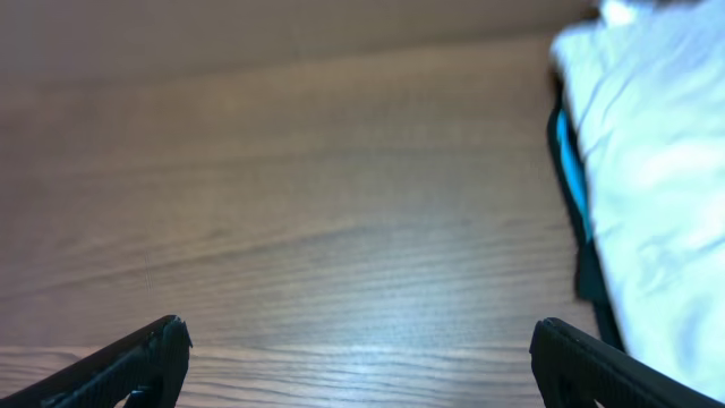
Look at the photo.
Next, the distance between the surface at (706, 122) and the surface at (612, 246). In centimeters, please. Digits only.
15.1
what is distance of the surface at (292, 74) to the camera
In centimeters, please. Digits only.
50.0
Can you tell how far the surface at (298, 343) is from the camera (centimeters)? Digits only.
34.5
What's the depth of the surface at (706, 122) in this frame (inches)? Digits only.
13.1
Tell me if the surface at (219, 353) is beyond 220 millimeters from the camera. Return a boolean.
true
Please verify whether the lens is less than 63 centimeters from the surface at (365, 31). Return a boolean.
true
